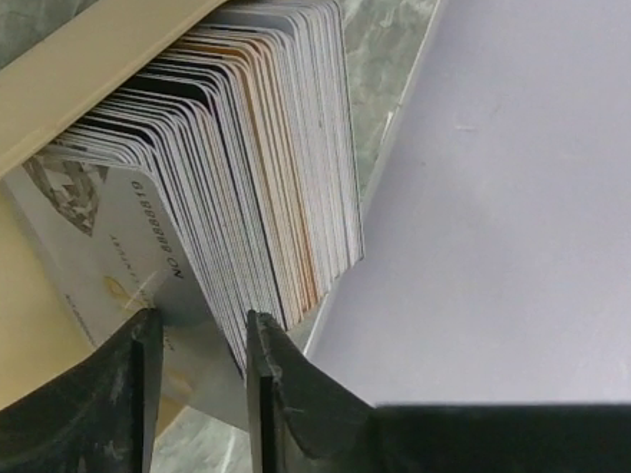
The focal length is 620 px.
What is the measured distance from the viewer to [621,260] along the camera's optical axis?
11.93 inches

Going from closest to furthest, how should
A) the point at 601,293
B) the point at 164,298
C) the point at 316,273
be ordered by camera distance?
the point at 164,298, the point at 316,273, the point at 601,293

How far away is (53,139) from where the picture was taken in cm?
11.3

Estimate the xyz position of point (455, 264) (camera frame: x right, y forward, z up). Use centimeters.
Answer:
(7.2, 34.2, -1.5)

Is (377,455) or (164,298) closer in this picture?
(377,455)

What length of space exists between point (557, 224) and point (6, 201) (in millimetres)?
256

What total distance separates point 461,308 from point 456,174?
7.1cm

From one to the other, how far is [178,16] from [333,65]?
42 millimetres

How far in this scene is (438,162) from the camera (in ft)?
1.15

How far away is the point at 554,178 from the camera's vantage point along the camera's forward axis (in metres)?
0.32

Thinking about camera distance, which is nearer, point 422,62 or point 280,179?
point 280,179

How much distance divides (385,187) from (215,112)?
9.34 inches

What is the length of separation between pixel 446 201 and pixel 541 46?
0.290 feet

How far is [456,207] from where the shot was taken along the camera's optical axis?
1.128 feet

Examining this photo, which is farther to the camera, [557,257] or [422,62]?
[422,62]

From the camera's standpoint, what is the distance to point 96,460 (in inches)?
2.97

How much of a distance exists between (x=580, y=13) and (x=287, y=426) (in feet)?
1.00

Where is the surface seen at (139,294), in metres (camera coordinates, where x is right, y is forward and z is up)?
(-0.044, 0.150, -0.014)

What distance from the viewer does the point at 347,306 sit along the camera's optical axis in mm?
371

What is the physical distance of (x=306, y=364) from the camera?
105 millimetres

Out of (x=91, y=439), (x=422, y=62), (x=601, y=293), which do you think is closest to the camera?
(x=91, y=439)

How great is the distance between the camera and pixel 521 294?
12.76 inches

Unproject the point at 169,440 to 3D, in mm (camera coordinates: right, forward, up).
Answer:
(-62, 257, -87)
